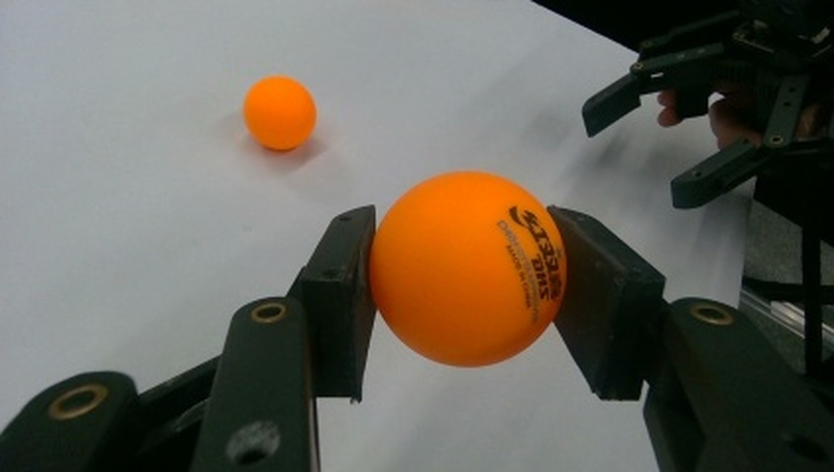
Prompt: Set the gripper width for the orange ball near (280, 105): how wide is it, in cm? No need to be exact. Say it as you would aloud.
Response: Four centimetres

